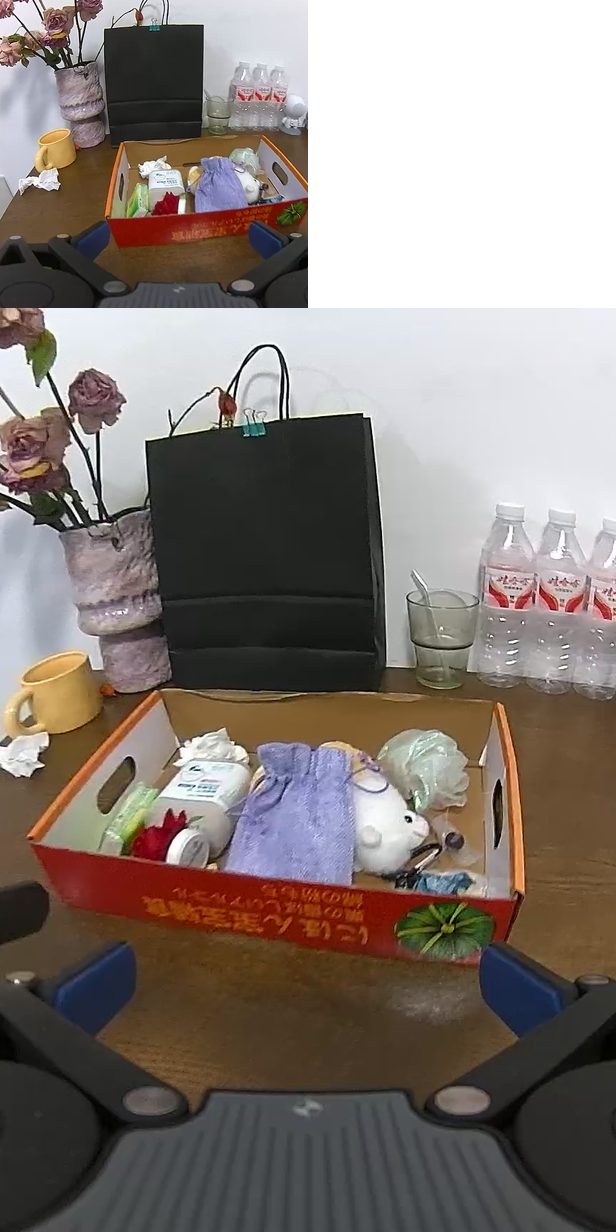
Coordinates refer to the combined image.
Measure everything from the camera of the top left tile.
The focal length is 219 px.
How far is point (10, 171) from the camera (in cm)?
73.0
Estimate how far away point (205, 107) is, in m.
0.680
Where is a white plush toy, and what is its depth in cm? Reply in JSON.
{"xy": [249, 188], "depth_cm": 37.0}
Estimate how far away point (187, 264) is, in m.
0.297
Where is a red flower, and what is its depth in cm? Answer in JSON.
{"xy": [167, 204], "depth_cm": 33.1}
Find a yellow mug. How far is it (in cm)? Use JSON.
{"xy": [56, 148], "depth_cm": 48.1}
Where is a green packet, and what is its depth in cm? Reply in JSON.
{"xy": [138, 199], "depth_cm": 34.2}
